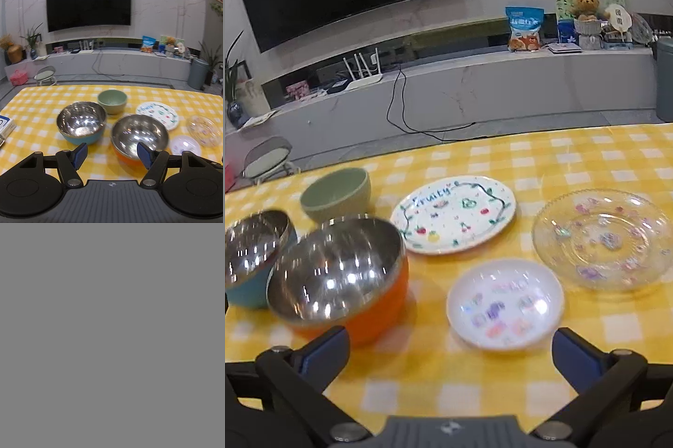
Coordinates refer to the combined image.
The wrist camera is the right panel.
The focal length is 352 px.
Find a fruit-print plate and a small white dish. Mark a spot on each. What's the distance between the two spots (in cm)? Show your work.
Fruit-print plate: pixel (455, 221), depth: about 38.9 cm
Small white dish: pixel (505, 305), depth: about 29.1 cm
Offset across the image: about 8.8 cm
Depth offset = 38.9 - 29.1 = 9.8 cm
Distance = sqrt(offset across the image^2 + depth offset^2) = sqrt(8.8^2 + 9.8^2) = 13.2 cm
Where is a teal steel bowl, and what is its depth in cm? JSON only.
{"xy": [246, 255], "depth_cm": 36.3}
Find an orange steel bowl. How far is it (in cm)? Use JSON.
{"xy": [339, 272], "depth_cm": 30.7}
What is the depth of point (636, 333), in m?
0.245
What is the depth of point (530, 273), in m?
0.306
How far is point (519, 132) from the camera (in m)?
1.489
